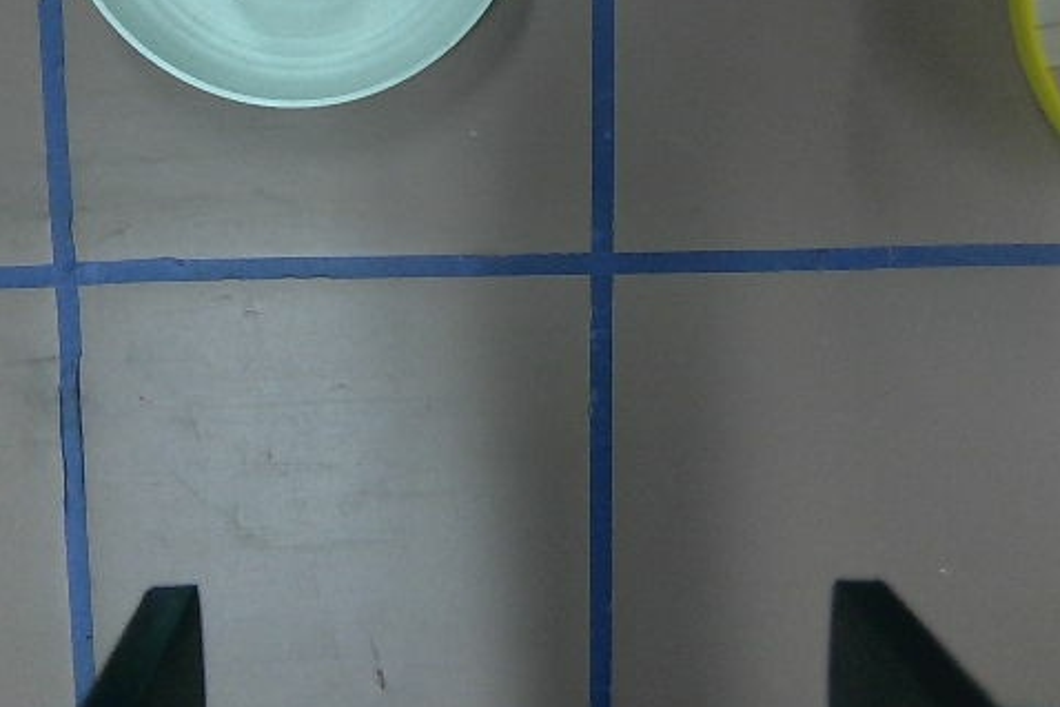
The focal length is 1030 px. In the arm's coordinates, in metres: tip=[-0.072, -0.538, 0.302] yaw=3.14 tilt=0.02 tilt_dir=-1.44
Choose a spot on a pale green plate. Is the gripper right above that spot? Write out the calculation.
Pale green plate: at (342, 25)
Spot straight below the gripper: (459, 306)
Gap right in the picture ≈ -0.050 m
Gap up in the picture ≈ 0.126 m
Picture right, in the arm's axes = (cos(yaw), sin(yaw)) = (cos(3.14), sin(3.14)) = (-1.000, 0.002)
Picture up, in the arm's axes = (-sin(yaw), cos(yaw)) = (-0.002, -1.000)
Move = gap right × picture right + gap up × picture up = -0.050 × (-1.000, 0.002) + 0.126 × (-0.002, -1.000) = (0.050, -0.126) m
New position = tip + move = (-0.072, -0.538) + (0.050, -0.126) = (-0.022, -0.664) m
Distance to move = √(0.050² + (-0.126)²) = 0.136 m
Lined up (within 0.02 m)? 0.136 ≥ 0.02, so no
